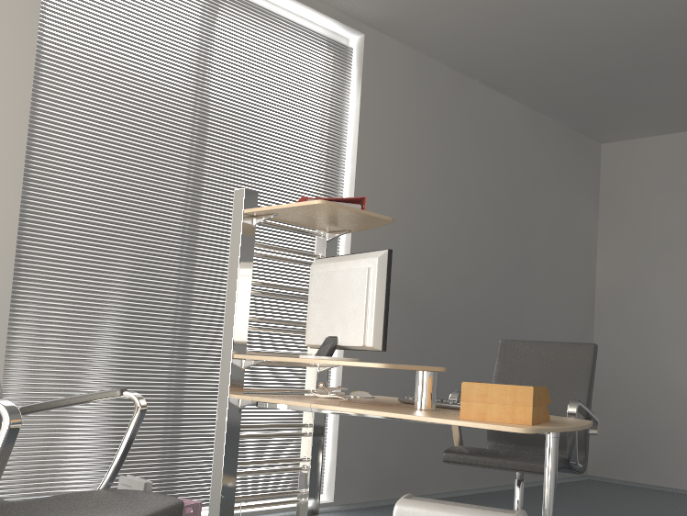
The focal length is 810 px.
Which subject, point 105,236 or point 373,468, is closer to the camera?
point 105,236

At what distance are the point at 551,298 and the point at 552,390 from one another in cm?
298

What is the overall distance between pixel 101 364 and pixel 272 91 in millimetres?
1821

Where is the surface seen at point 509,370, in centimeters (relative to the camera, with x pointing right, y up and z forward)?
(81, -55, 390)

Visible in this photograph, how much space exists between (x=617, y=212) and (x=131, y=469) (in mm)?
4872

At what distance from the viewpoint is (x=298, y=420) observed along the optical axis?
472 cm

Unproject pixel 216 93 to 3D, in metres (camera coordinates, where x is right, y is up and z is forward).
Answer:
(-0.67, 0.88, 4.43)

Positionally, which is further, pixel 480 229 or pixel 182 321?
pixel 480 229

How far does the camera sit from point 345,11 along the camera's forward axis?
16.4 ft

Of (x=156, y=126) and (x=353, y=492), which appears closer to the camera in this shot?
(x=156, y=126)

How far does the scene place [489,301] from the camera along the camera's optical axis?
599 centimetres

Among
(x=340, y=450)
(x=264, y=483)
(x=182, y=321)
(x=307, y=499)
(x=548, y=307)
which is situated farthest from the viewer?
(x=548, y=307)

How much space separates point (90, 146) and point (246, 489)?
1.97m

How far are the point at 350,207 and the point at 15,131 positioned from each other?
1.55 metres

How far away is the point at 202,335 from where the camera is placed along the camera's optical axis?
169 inches

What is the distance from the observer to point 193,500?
12.6 ft

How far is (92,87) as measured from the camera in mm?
3928

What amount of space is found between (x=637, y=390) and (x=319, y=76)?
3.86 meters

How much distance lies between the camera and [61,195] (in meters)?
3.80

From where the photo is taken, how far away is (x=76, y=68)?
12.7ft

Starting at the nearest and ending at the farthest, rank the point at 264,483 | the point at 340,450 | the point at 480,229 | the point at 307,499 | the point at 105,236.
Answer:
the point at 307,499, the point at 105,236, the point at 264,483, the point at 340,450, the point at 480,229

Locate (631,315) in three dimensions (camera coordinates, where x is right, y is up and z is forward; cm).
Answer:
(248, -49, 686)

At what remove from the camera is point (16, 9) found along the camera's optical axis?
11.9 ft
